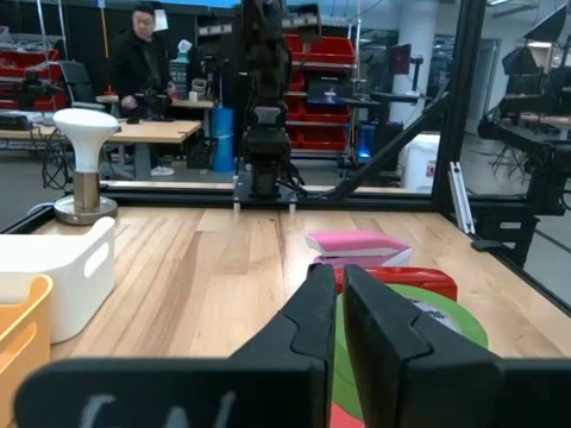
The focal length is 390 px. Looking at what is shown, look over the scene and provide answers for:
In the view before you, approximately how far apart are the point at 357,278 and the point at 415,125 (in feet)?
2.35

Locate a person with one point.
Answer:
[144,54]

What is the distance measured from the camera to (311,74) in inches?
157.63

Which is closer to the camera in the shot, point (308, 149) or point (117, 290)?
point (117, 290)

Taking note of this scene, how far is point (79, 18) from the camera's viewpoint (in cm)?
345.0

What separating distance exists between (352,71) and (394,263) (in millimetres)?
3844

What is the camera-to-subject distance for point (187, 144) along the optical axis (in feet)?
7.20

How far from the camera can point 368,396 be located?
8.0 centimetres

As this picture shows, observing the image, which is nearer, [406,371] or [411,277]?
[406,371]

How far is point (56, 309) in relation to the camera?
35.5cm

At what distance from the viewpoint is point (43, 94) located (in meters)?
2.27

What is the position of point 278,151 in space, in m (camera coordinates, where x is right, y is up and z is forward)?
(-0.011, 0.115, 0.713)

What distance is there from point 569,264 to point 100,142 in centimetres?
268.4

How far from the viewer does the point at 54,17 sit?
3385 mm

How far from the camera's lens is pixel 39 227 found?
63.8 centimetres

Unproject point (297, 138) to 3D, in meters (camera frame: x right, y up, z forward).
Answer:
(0.141, 0.815, 4.171)

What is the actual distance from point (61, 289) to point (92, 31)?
12.701 feet

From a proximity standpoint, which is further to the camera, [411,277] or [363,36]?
[363,36]
